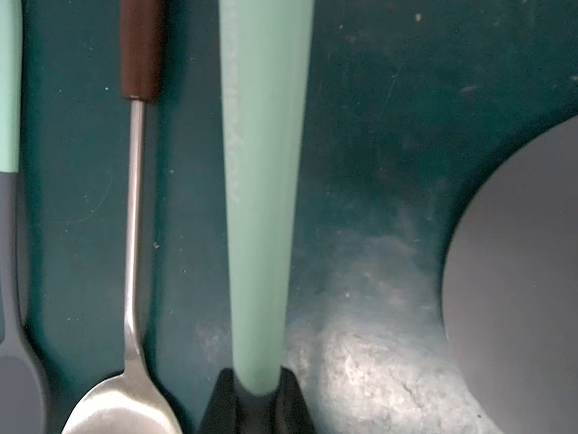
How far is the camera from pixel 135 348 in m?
0.183

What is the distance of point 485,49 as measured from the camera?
13.8 centimetres

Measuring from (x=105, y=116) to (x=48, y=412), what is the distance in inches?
6.97

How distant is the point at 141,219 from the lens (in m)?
0.170

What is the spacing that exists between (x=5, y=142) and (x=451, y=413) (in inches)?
10.45

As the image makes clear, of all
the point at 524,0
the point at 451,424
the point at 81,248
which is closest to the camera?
the point at 524,0

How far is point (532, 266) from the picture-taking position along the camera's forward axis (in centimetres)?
14.0

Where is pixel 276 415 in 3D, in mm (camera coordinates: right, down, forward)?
(-4, 43, 81)

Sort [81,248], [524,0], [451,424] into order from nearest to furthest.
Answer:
[524,0], [451,424], [81,248]

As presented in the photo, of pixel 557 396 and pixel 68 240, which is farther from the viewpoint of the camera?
pixel 68 240

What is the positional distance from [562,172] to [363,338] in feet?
0.321

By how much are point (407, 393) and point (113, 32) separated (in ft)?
0.716

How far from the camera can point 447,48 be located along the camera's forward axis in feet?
0.455

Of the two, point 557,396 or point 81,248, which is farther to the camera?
point 81,248

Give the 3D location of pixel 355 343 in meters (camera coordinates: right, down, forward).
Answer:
(0.029, 0.054, 0.162)

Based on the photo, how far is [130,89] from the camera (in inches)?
5.93

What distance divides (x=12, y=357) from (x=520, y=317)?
281 mm

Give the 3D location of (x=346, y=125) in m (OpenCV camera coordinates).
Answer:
(0.023, -0.037, 0.146)

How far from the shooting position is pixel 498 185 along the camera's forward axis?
0.129 m

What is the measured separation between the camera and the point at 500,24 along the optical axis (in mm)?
136

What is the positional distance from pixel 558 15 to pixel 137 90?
0.173 metres

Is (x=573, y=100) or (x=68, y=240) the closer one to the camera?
(x=573, y=100)

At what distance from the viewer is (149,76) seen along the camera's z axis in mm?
151
